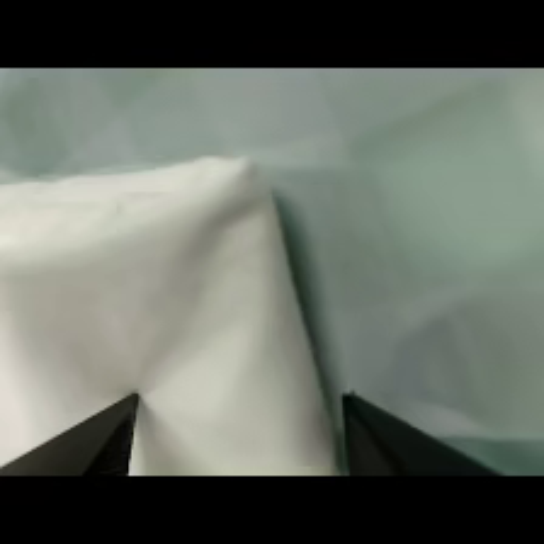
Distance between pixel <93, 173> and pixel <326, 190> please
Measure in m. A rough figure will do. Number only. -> 0.11
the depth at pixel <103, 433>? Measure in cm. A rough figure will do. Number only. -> 16
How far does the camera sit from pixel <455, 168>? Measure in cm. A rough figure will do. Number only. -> 12
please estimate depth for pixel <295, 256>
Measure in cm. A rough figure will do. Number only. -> 16
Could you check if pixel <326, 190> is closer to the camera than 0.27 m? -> Yes
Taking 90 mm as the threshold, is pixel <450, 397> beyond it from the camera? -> Yes
